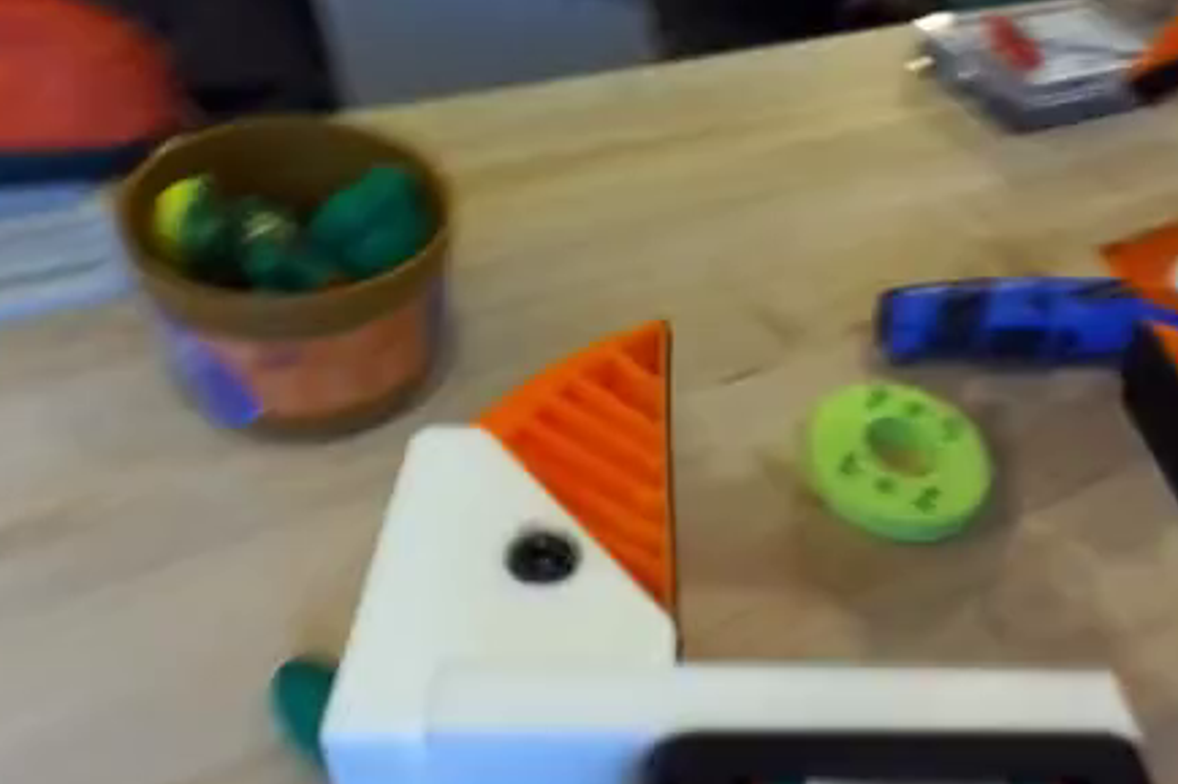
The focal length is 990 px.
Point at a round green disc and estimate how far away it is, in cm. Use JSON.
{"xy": [897, 446], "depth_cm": 50.0}
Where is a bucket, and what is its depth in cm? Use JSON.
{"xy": [305, 362], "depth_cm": 41.0}
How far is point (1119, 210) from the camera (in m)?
0.703
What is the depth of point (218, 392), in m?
0.430
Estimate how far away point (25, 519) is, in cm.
40.7
